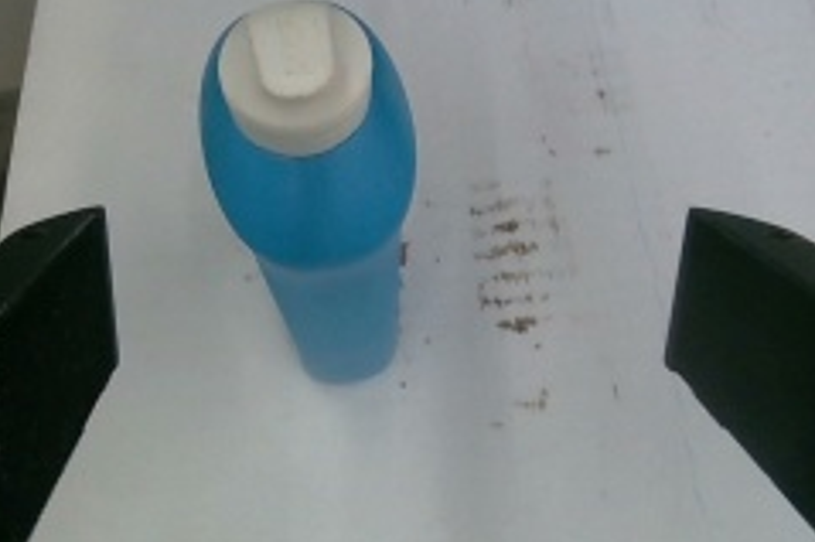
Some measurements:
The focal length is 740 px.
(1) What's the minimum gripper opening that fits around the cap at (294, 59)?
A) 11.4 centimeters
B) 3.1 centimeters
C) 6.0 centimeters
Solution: B)
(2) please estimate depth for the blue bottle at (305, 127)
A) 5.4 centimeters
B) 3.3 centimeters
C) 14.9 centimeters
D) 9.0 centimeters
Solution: C)
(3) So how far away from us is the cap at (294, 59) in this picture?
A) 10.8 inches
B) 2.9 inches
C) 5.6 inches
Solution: C)
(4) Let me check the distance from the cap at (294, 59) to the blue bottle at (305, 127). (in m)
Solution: 0.014 meters
